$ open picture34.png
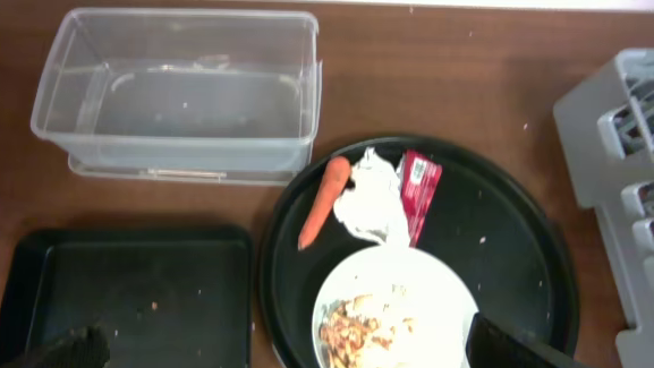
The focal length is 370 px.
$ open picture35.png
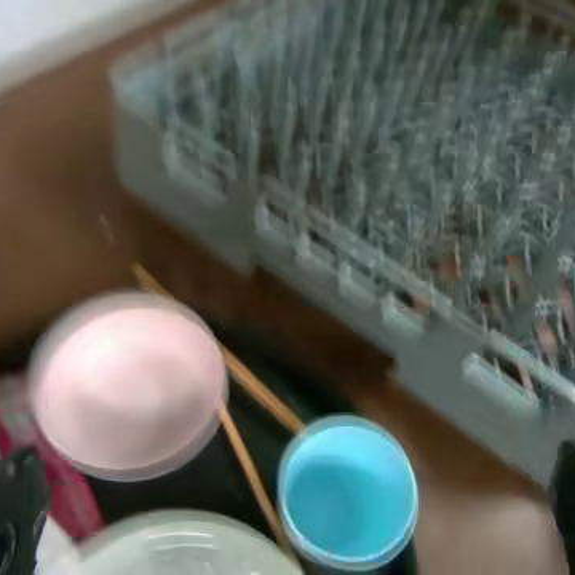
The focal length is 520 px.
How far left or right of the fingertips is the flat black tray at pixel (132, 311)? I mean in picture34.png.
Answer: Maybe 187 millimetres to the left.
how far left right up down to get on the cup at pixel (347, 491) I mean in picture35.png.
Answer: Move the gripper 28 millimetres to the right and 186 millimetres down.
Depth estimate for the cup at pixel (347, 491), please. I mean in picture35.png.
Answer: Roughly 326 millimetres from the viewpoint.
